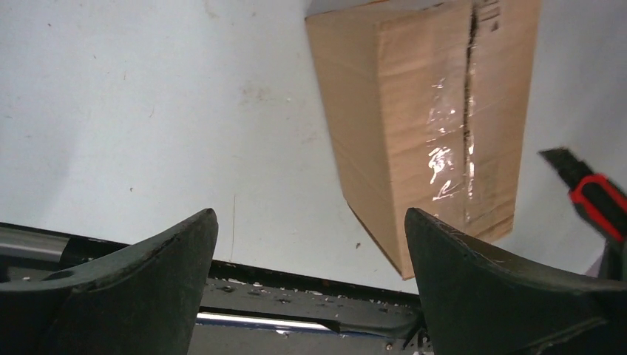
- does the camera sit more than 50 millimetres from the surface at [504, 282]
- yep
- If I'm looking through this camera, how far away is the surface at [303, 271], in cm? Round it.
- It's 36 centimetres away.
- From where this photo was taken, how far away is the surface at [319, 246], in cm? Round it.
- About 35 centimetres from the camera.
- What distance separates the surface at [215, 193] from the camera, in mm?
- 283 millimetres, roughly.
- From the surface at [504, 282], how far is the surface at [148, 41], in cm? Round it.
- Roughly 25 centimetres in a straight line.
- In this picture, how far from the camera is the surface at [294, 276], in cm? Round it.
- About 36 centimetres from the camera.
